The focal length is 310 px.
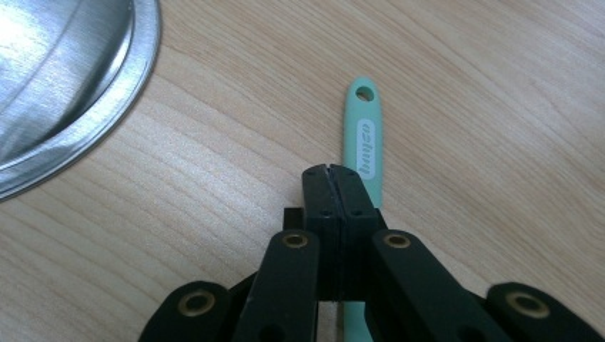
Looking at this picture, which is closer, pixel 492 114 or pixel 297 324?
pixel 297 324

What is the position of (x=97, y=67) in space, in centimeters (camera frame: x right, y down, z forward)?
(-7.7, -3.9, 11.6)

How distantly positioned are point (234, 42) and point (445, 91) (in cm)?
9.4

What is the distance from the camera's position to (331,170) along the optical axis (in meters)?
0.093

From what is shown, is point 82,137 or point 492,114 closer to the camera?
point 82,137

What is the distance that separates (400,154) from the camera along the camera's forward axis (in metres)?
0.124

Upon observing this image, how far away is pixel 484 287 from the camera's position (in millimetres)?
112

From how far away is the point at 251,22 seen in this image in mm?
134

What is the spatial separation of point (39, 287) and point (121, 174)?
0.040 m

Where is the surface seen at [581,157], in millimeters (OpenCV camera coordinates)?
(125, -6, 137)

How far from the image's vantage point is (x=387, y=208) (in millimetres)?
116

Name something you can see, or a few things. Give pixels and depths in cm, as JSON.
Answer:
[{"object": "table", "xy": [500, 86], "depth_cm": 14.3}, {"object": "mint-green handle", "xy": [365, 134], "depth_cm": 11.9}]

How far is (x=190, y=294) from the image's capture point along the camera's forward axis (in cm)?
5.6

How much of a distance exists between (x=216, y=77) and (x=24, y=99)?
0.219 ft

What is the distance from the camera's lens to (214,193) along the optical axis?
0.358 ft

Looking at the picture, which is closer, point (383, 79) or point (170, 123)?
point (170, 123)

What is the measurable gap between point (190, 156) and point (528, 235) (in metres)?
0.134

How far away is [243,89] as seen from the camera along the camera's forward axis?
0.123 m
